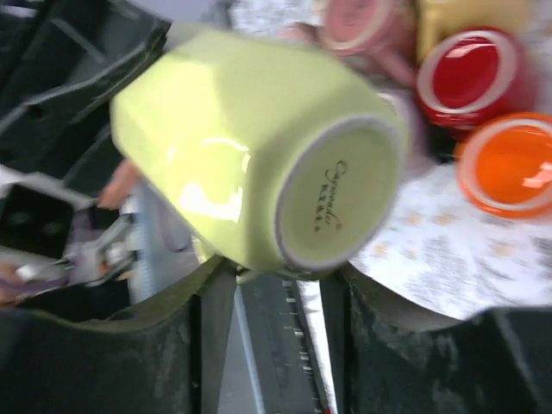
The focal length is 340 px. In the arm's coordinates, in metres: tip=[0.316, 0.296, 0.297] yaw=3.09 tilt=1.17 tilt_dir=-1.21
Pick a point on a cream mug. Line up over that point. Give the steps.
Cream mug: pixel (274, 151)
Where the gripper would land: (464, 253)
Offset right in the image: about 0.054 m (measured in the arm's xy plane; from this camera angle, the point appears left of the landing spot)
Offset up in the image: about 0.023 m
Image right, in the arm's axes = (cos(yaw), sin(yaw)) = (cos(3.09), sin(3.09)) = (-0.999, 0.052)
Image up, in the arm's axes = (-sin(yaw), cos(yaw)) = (-0.052, -0.999)
Move = offset right * image right + offset up * image up = 0.054 * (-0.999, 0.052) + 0.023 * (-0.052, -0.999) = (-0.055, -0.020) m
Target = tip + move = (0.316, 0.296) + (-0.055, -0.020) = (0.261, 0.276) m
Length of the move = sqrt((-0.055)^2 + (-0.020)^2) = 0.059 m
Lined up to begin with (within 0.02 m)? 0.059 >= 0.02, so no
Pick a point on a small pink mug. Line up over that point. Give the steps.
Small pink mug: pixel (374, 30)
Where the gripper would land: (464, 253)
Offset right in the image: about -0.027 m
Offset up in the image: about 0.206 m
Image right, in the arm's axes = (cos(yaw), sin(yaw)) = (cos(3.09), sin(3.09)) = (-0.999, 0.052)
Image up, in the arm's axes = (-sin(yaw), cos(yaw)) = (-0.052, -0.999)
Move = offset right * image right + offset up * image up = -0.027 * (-0.999, 0.052) + 0.206 * (-0.052, -0.999) = (0.016, -0.207) m
Target = tip + move = (0.316, 0.296) + (0.016, -0.207) = (0.332, 0.089) m
Length of the move = sqrt(0.016^2 + (-0.207)^2) = 0.208 m
Lined up to begin with (within 0.02 m)? 0.208 >= 0.02, so no
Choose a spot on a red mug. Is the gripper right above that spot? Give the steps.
Red mug: pixel (478, 77)
Where the gripper would land: (464, 253)
Offset right in the image: about 0.047 m
Offset up in the image: about 0.145 m
Image right, in the arm's axes = (cos(yaw), sin(yaw)) = (cos(3.09), sin(3.09)) = (-0.999, 0.052)
Image up, in the arm's axes = (-sin(yaw), cos(yaw)) = (-0.052, -0.999)
Move = offset right * image right + offset up * image up = 0.047 * (-0.999, 0.052) + 0.145 * (-0.052, -0.999) = (-0.054, -0.142) m
Target = tip + move = (0.316, 0.296) + (-0.054, -0.142) = (0.262, 0.154) m
Length of the move = sqrt((-0.054)^2 + (-0.142)^2) = 0.152 m
Lined up (within 0.02 m)? 0.152 >= 0.02, so no
